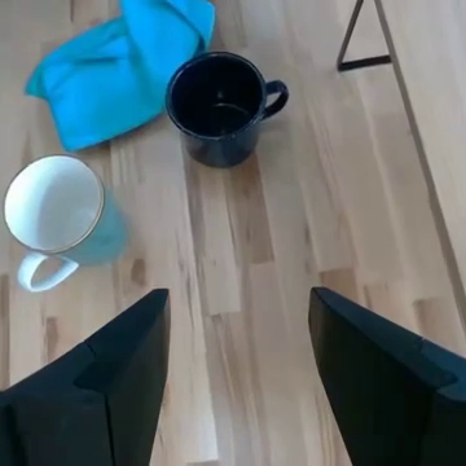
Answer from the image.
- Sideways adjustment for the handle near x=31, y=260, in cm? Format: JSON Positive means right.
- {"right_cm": -17}
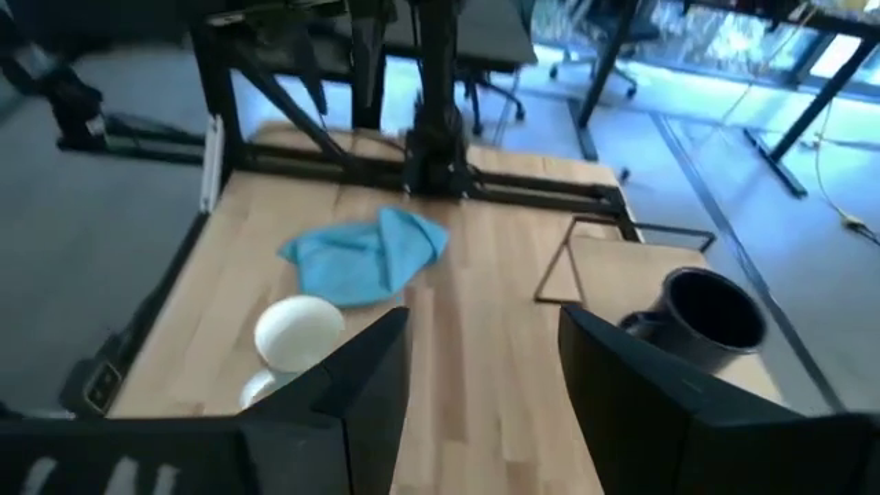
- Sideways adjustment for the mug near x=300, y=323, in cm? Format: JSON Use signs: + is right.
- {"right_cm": -18}
